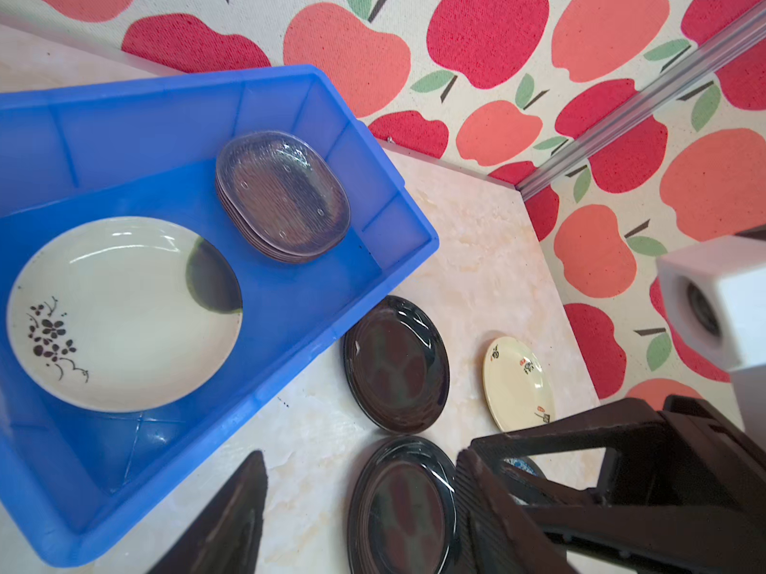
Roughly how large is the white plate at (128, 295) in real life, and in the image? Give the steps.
Real span ≈ 14.7 cm
Edges: (117, 217), (131, 411)
Span in pixels = √((131 - 117)² + (411 - 217)²) = 195 px
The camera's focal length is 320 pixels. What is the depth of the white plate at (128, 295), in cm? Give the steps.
Distance = focal length · real span / span in pixels = 320 · 14.7 / 195 = 24.1 cm
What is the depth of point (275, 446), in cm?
29.3
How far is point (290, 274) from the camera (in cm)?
35.9
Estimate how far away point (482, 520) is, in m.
0.075
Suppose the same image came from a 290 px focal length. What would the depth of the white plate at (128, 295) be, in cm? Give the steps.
Distance = focal length · real span / span in pixels = 290 · 14.7 / 195 = 21.9 cm
